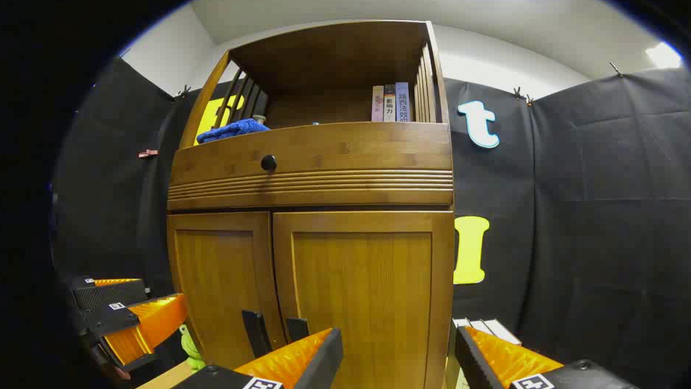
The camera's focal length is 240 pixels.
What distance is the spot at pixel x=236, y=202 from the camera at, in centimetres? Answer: roughly 37.4 centimetres
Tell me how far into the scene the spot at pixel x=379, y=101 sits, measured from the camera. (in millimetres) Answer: roughly 627 millimetres
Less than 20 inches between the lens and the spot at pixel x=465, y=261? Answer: no
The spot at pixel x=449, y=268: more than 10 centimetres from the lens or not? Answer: yes
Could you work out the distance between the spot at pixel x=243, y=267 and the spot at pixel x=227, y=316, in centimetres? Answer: roughly 13.2 centimetres
